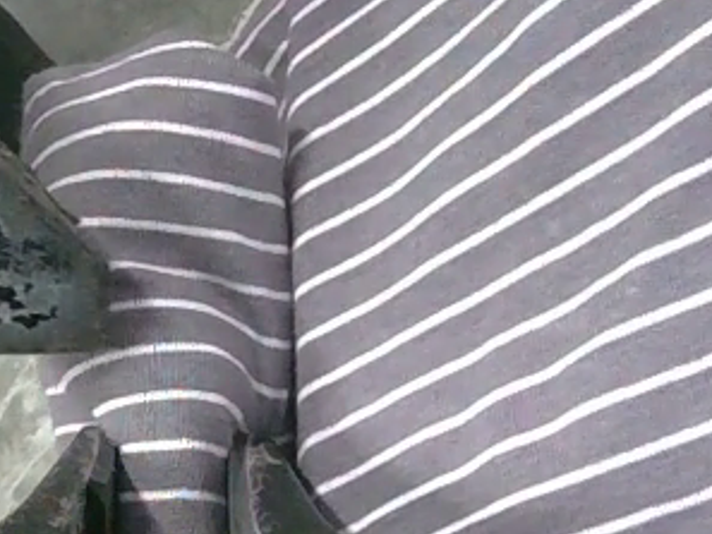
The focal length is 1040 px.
Q1. So how far away from us is the point at 375,53 in this picture? Measure in centimetres.
A1. Approximately 15.5cm.

Q2. depth of the point at 85,197
Measure in centimetres.
A2. Approximately 14.4cm.

Q3. From the camera, how far is the point at 602,470? Measure in centimetres.
A3. Approximately 12.1cm.

Q4. Is distance camera to the point at 485,420 smaller than 20cm? True or false?
A4. True.

Q5. Report the depth value at the point at 478,288. Measure in centimetres.
A5. Approximately 13.5cm.

